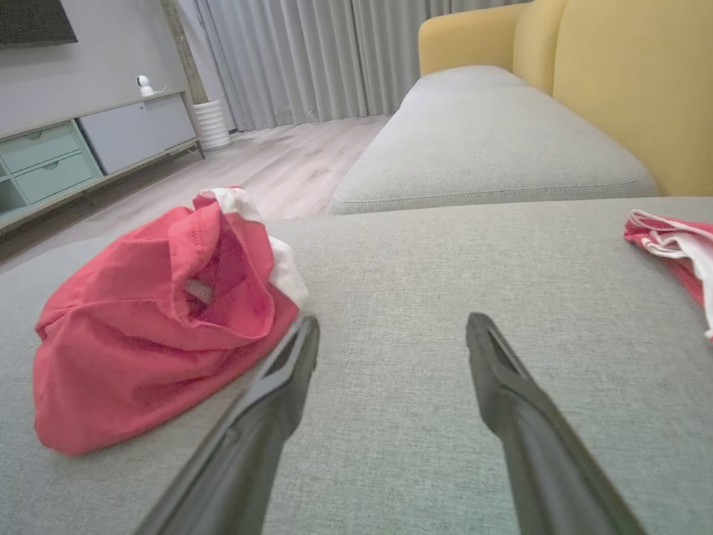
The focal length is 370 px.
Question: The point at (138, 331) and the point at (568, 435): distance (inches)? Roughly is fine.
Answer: Just about 9 inches.

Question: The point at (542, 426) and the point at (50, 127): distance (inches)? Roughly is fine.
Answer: Just about 101 inches.

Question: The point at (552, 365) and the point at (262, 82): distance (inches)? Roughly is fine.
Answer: Just about 162 inches.

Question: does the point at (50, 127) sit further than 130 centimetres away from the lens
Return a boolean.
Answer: true

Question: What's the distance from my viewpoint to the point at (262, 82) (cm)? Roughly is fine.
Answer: The camera is 374 centimetres from the point at (262, 82).

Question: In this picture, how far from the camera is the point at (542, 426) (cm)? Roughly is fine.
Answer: Depth: 6 centimetres.

